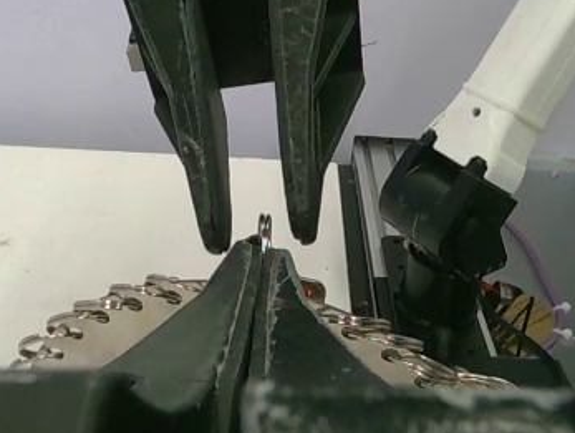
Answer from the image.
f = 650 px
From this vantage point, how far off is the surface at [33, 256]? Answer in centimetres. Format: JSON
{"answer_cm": 58.6}
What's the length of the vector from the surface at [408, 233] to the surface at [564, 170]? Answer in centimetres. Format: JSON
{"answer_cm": 39.1}
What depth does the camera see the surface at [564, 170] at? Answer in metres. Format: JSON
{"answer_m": 0.773}
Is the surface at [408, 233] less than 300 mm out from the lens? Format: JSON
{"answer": false}
